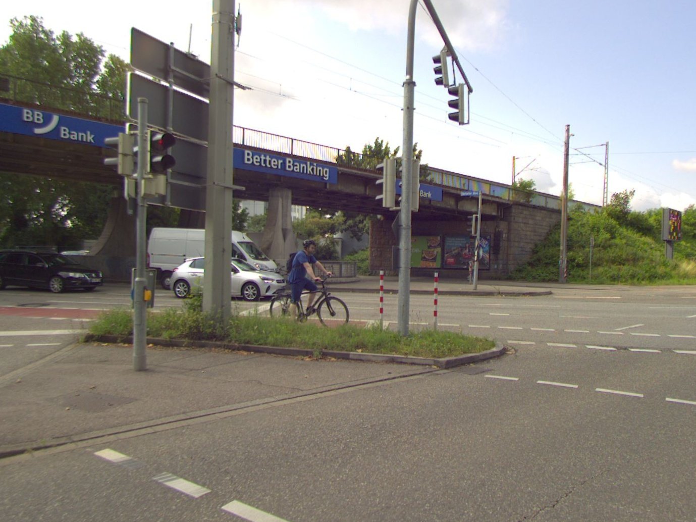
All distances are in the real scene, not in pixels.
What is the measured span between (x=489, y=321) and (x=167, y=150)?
26.9 feet

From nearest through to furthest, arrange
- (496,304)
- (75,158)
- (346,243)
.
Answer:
(75,158) < (496,304) < (346,243)

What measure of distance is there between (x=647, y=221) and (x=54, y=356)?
5993cm

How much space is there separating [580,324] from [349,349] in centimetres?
703

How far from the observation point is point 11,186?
2011 inches

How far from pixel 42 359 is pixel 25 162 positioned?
60.3 feet

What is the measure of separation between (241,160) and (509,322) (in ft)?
52.4

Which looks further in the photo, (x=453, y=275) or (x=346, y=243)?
(x=346, y=243)

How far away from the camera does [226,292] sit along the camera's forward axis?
53.9 feet

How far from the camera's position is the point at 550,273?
1576 inches

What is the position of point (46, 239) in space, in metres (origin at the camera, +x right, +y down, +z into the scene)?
(-31.57, -2.21, 52.51)

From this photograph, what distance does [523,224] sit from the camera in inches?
1656

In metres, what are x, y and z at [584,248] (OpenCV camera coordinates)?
(19.82, -1.03, 41.88)

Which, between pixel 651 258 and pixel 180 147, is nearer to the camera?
pixel 180 147

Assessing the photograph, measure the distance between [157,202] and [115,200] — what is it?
819mm

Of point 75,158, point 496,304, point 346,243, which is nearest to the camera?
point 75,158

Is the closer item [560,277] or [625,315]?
[625,315]

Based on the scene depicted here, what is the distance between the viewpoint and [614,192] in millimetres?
53810

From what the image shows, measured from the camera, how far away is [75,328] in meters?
8.68

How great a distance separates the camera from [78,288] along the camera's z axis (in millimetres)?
18673

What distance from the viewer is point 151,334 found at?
836 centimetres

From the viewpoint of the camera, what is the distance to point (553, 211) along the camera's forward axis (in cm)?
4557

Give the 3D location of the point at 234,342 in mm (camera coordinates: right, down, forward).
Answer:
(-1809, 1252, 7976)
